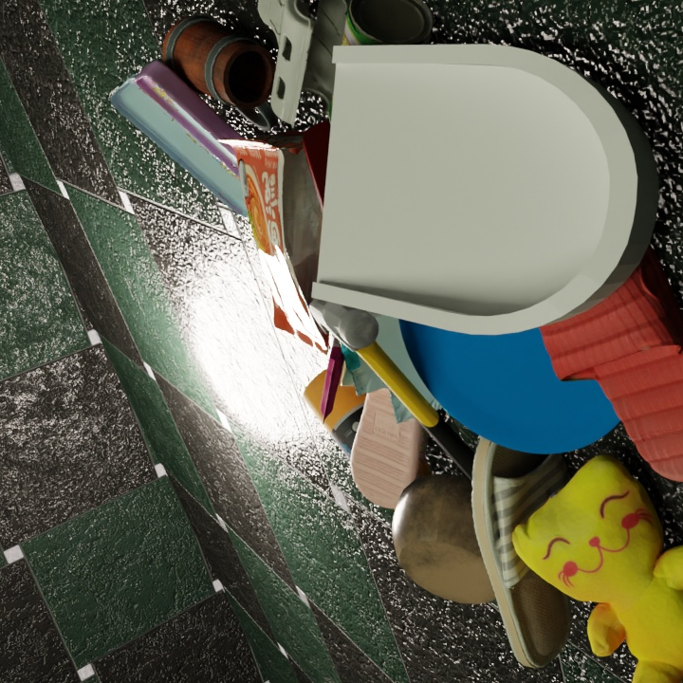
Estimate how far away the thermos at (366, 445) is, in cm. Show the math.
Edge pixels: (317, 374), (395, 506)
Physical size parallel to the image plane ≈ 19.5 cm
Size in pixels = √((395 - 317)² + (506 - 374)²) = 153 px
Focal length ≈ 870 px
Distance from the camera = focal length × physical size / size in pixels = 870 × 19.5 / 153 = 110.9 cm
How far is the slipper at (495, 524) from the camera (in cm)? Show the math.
Edge pixels: (519, 452), (521, 664)
Physical size parallel to the image plane ≈ 20.3 cm
Size in pixels = √((521 - 519)² + (664 - 452)²) = 212 px
Distance from the camera = focal length × physical size / size in pixels = 870 × 20.3 / 212 = 83.3 cm
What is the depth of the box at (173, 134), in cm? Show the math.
Edge pixels: (110, 94), (246, 212)
Physical size parallel to the image plane ≈ 21.0 cm
Size in pixels = √((246 - 110)² + (212 - 94)²) = 180 px
Distance from the camera = focal length × physical size / size in pixels = 870 × 21.0 / 180 = 101.5 cm
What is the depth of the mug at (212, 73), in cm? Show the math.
Edge pixels: (162, 54), (276, 119)
Physical size parallel to the image plane ≈ 14.3 cm
Size in pixels = √((276 - 162)² + (119 - 54)²) = 131 px
Distance from the camera = focal length × physical size / size in pixels = 870 × 14.3 / 131 = 95.0 cm
